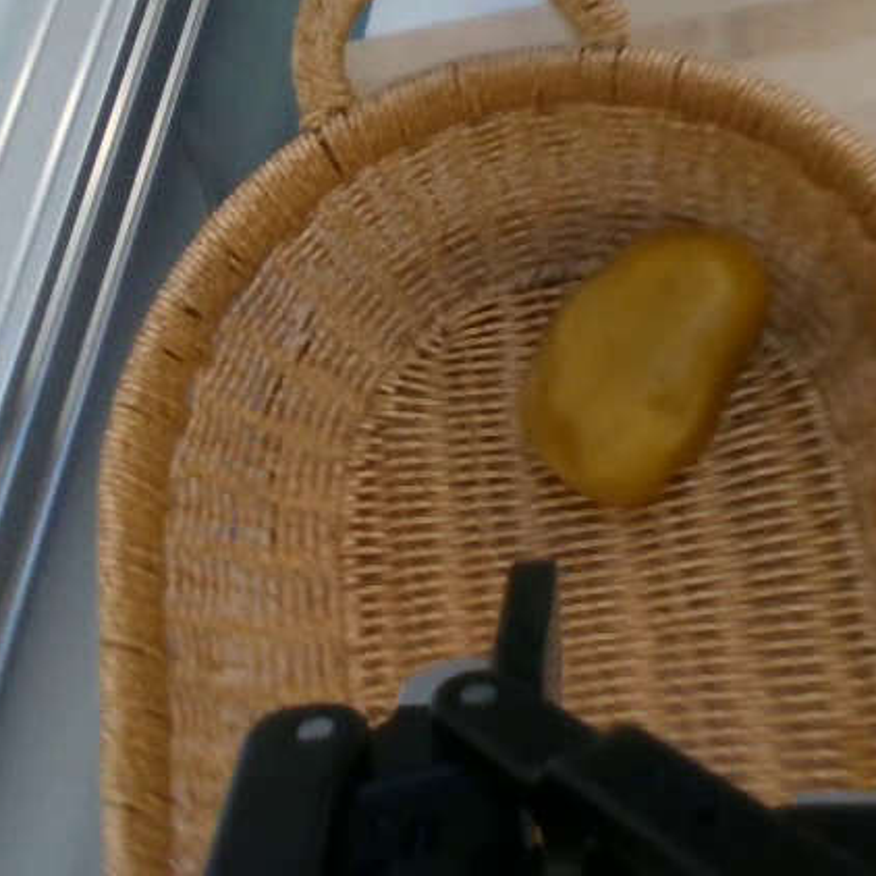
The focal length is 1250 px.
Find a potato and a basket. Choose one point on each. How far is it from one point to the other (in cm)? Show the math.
Potato: pixel (644, 364), depth ~ 37.0 cm
Basket: pixel (206, 324), depth ~ 40.6 cm
Gap in the image plane ~ 14.1 cm
Depth gap = 40.6 - 37.0 = 3.6 cm
Total distance = sqrt(gap in the image plane**2 + depth gap**2) = sqrt(14.1**2 + 3.6**2) = 14.6 cm
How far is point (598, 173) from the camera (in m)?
0.43
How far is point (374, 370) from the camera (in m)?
0.44
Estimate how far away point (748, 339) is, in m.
0.38
